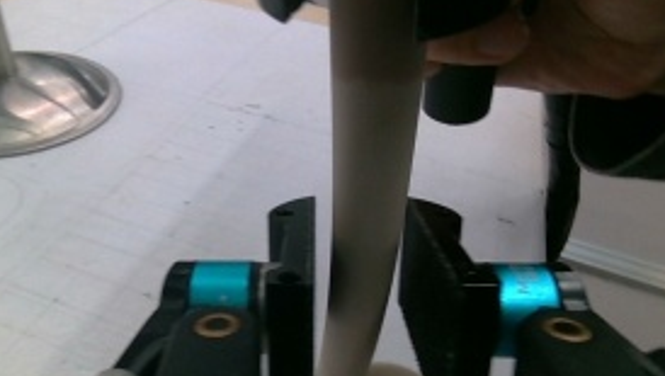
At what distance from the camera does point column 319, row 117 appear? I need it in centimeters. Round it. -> 39
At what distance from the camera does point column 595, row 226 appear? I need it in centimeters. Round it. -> 137
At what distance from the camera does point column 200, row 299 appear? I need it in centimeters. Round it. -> 8
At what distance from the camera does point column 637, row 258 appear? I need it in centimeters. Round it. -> 130
